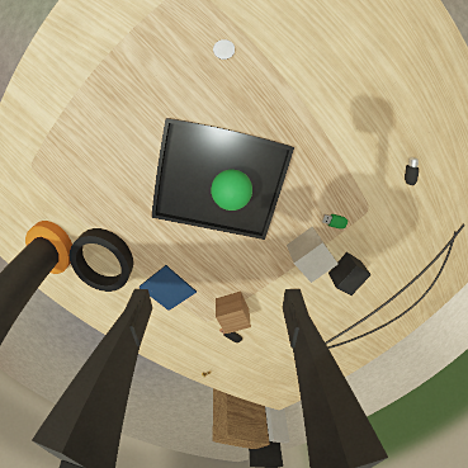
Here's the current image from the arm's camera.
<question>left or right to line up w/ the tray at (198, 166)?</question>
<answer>Left</answer>
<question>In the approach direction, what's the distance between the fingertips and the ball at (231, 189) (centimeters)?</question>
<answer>Around 15.0 cm</answer>
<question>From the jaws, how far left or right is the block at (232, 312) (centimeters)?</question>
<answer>1.1 cm right</answer>
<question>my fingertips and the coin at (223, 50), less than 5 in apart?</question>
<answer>No</answer>
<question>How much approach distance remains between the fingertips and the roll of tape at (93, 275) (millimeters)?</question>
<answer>Around 186 mm</answer>
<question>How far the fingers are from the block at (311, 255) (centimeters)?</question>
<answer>Around 20.5 cm</answer>
